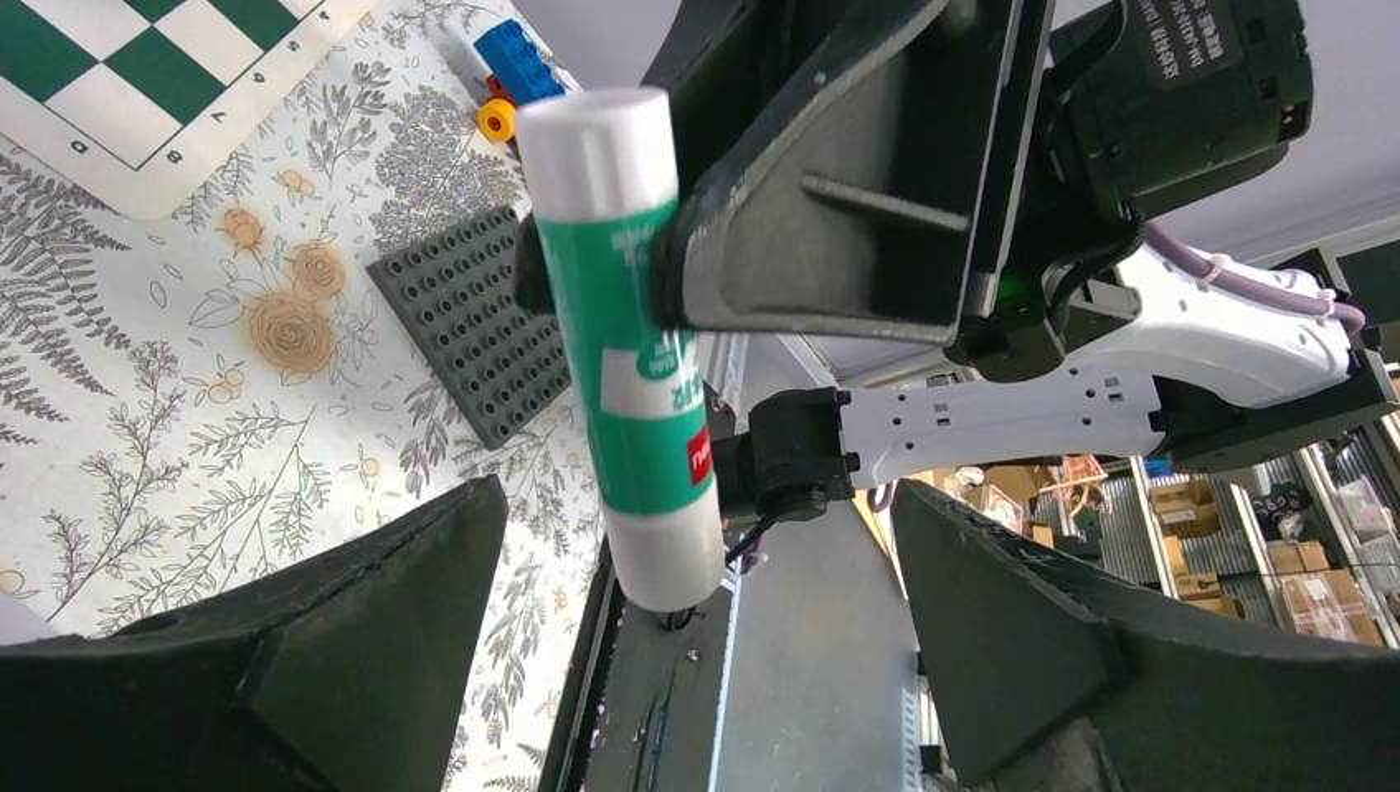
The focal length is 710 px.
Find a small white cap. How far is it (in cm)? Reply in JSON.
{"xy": [595, 144], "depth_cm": 8.2}
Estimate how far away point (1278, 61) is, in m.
0.178
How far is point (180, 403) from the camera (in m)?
0.307
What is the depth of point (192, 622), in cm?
7.2
